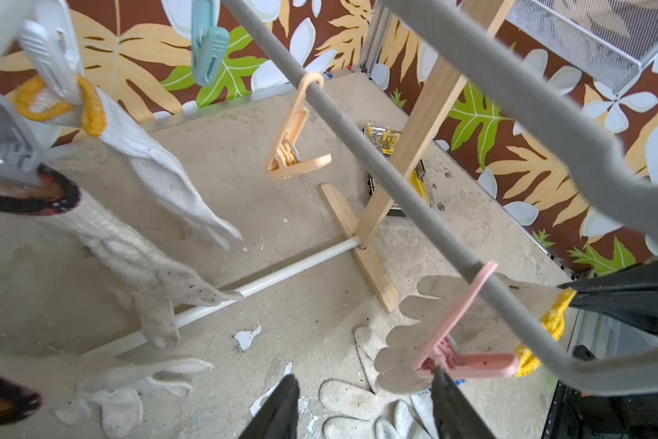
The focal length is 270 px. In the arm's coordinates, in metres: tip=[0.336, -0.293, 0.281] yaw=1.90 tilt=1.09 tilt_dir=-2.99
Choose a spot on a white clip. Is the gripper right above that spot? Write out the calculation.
White clip: pixel (46, 38)
Where the gripper would land: (290, 417)
Offset right in the picture ≈ -0.173 m
Offset up in the picture ≈ 0.147 m
Picture right, in the arm's axes = (cos(yaw), sin(yaw)) = (cos(1.90), sin(1.90)) = (-0.323, 0.946)
Picture up, in the arm's axes = (-sin(yaw), cos(yaw)) = (-0.946, -0.323)
Move = offset right × picture right + offset up × picture up = -0.173 × (-0.323, 0.946) + 0.147 × (-0.946, -0.323) = (-0.083, -0.211) m
Goal = tip + move = (0.336, -0.293) + (-0.083, -0.211) = (0.253, -0.504) m
Length of the move = √((-0.083)² + (-0.211)²) = 0.227 m
Lined up (within 0.02 m)? 0.227 ≥ 0.02, so no
